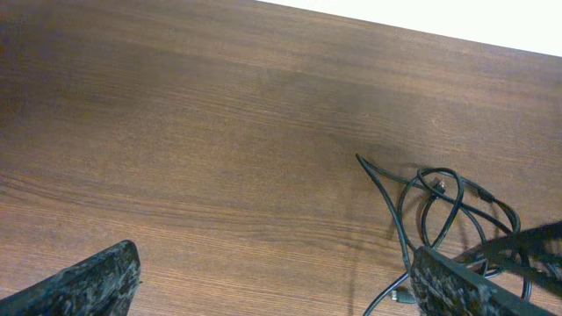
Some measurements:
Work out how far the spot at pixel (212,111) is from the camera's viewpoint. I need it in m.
0.439 m
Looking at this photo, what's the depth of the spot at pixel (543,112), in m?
0.497 m
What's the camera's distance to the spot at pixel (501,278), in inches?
15.2 in
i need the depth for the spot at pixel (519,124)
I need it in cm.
48.3 cm
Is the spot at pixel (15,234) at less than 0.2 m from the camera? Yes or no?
No
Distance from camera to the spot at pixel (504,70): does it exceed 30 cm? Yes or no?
Yes
